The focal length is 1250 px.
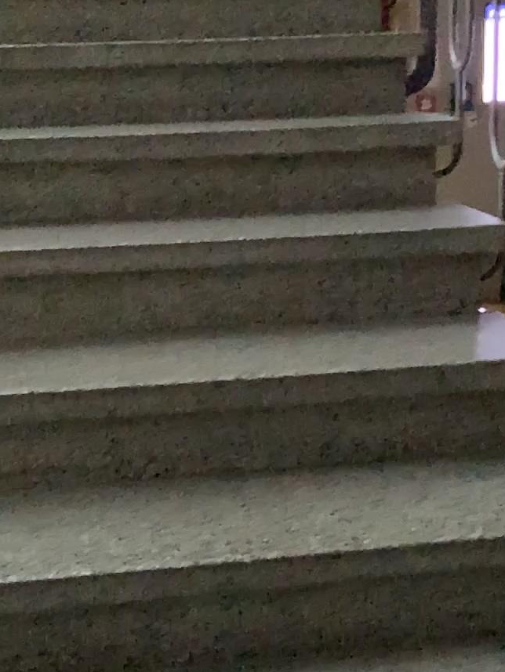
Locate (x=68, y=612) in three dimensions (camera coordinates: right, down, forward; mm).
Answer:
(-229, 345, 1532)

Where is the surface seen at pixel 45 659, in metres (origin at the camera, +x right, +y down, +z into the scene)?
(-0.26, 0.41, 1.54)

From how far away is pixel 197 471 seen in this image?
1.82 m

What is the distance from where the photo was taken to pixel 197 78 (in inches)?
105

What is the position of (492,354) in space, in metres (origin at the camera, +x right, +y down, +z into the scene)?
(0.37, 0.03, 1.93)

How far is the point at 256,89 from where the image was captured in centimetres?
268

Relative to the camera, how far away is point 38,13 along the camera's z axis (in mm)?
2799

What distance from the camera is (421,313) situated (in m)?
2.12

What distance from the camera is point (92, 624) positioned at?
154 cm

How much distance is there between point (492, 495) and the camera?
174 cm

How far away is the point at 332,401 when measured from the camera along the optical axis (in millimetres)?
1850

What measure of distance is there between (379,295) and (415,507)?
51 centimetres

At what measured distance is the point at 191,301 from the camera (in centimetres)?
207
